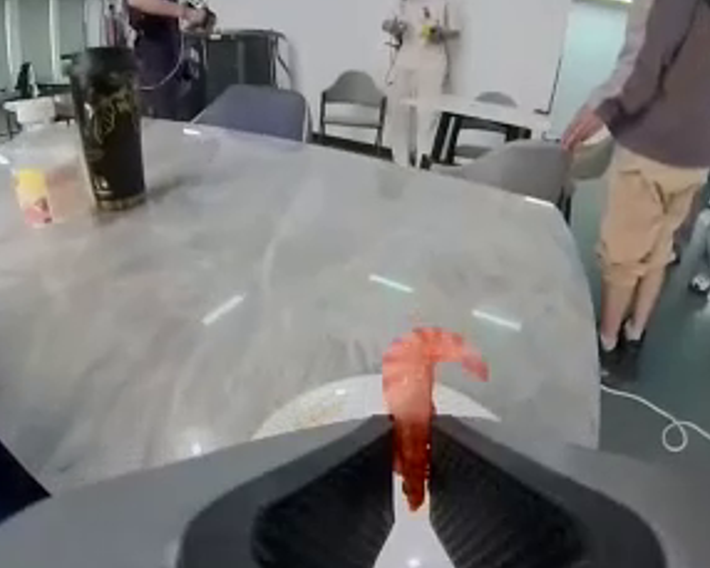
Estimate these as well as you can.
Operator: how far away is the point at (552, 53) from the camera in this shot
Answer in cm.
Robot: 228.7 centimetres
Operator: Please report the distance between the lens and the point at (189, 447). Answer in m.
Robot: 0.204 metres
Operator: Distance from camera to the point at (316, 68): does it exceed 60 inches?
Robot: Yes
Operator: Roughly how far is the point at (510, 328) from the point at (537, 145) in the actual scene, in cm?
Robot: 80.9 centimetres
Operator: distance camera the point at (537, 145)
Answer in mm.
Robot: 890 millimetres
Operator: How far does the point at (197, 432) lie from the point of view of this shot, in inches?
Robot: 8.4 inches
